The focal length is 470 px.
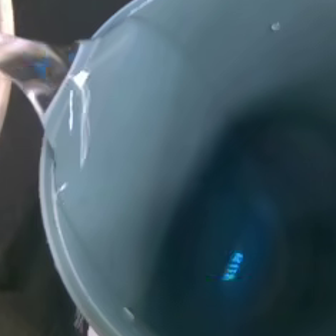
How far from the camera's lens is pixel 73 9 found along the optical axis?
0.925ft

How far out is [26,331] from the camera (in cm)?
7.6

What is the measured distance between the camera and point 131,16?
0.08m

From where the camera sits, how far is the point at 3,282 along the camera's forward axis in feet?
0.27

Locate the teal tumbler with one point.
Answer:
[265, 193]

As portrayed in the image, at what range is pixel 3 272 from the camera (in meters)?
0.09
